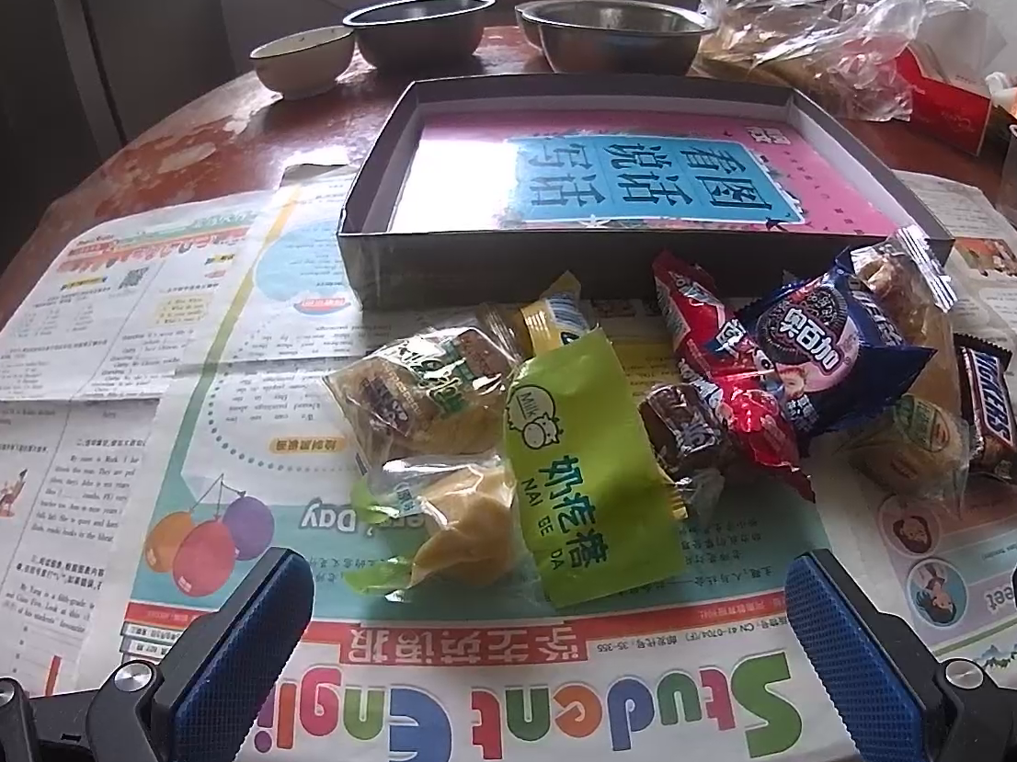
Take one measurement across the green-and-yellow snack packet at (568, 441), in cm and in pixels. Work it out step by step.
Actual size ≈ 7.4 cm
Edges: (534, 357), (627, 588)
Size in the image = √((627 − 534)² + (588 − 357)²) = 249 px
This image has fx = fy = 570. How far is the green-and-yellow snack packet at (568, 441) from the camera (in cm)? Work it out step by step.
Depth = focal length × actual size / size in the image = 570 × 7.4 / 249 = 16.9 cm
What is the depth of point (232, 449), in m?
0.195
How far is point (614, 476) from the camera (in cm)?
16.8
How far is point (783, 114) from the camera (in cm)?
39.8
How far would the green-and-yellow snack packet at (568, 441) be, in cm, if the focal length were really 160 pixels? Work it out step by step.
Depth = focal length × actual size / size in the image = 160 × 7.4 / 249 = 4.8 cm
